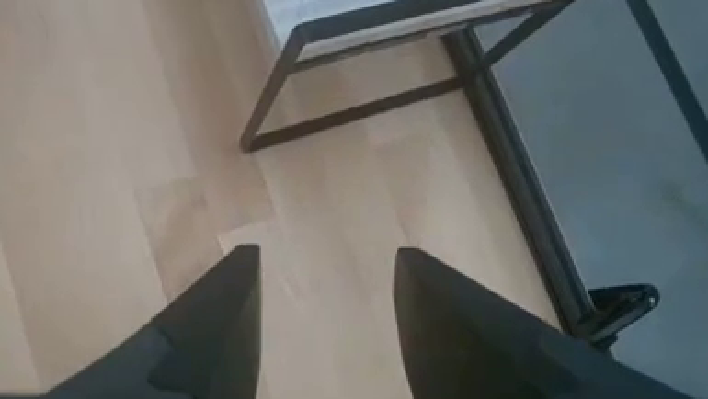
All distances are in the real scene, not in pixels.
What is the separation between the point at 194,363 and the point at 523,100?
157.2cm

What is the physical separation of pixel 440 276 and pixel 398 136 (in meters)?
0.399

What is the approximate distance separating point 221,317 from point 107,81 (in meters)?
0.392

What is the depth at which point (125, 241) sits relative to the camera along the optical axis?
39.6 cm

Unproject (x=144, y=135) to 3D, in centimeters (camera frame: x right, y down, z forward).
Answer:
(-15.2, -4.7, 41.7)

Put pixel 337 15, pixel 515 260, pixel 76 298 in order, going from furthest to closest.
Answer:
pixel 515 260 → pixel 76 298 → pixel 337 15

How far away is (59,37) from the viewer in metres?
0.410

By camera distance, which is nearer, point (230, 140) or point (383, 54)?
point (230, 140)

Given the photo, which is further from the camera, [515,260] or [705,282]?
[705,282]

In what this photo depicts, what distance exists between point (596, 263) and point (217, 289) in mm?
1552

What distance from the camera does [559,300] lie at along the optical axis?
1.624ft

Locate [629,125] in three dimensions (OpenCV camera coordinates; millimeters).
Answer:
(712, -193, 1648)

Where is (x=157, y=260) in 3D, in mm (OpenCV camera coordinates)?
(-137, 42, 401)

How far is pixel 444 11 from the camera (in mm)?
318

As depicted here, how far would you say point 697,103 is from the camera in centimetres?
174.5

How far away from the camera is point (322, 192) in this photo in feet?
1.492

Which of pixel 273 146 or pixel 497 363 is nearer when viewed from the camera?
pixel 497 363

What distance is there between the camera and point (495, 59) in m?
0.482

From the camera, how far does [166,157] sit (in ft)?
1.374

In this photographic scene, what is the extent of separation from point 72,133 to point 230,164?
0.376 ft

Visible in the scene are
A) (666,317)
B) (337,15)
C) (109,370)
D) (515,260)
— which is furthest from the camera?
(666,317)

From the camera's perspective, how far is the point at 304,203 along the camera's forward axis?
0.447 meters

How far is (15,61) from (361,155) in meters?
0.265
